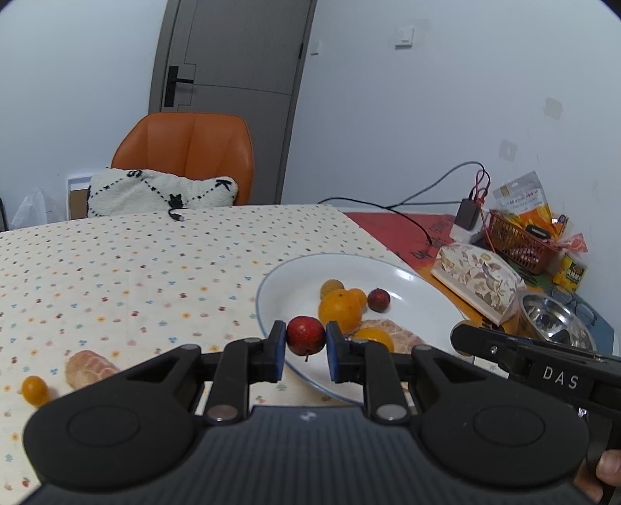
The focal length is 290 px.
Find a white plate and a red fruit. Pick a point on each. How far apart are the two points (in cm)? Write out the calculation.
White plate: at (287, 293), depth: about 27.5 cm
Red fruit: at (378, 300), depth: about 29.4 cm
Gap across the image: about 9.4 cm
Depth gap = 29.4 - 27.5 = 1.9 cm
Straight-line distance = sqrt(gap across the image^2 + depth gap^2) = sqrt(9.4^2 + 1.9^2) = 9.6 cm
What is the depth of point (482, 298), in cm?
33.5
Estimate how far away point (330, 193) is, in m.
1.42
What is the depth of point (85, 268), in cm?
27.3
